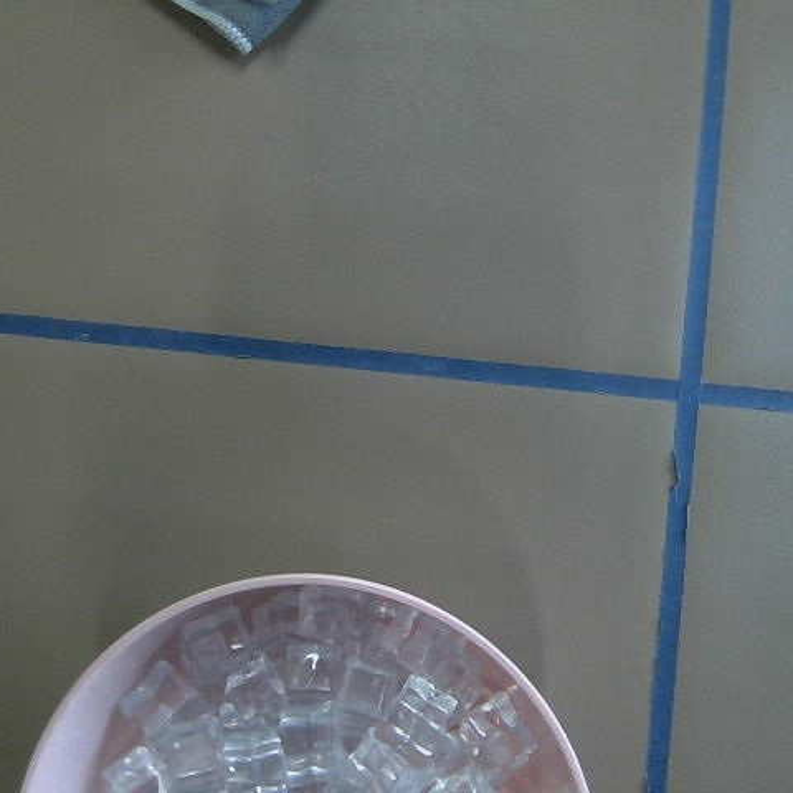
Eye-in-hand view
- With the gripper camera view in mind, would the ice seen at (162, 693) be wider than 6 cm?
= no
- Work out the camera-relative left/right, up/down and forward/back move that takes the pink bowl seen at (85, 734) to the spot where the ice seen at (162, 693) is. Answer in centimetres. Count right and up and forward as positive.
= (2.4, 0.8, 2.0)
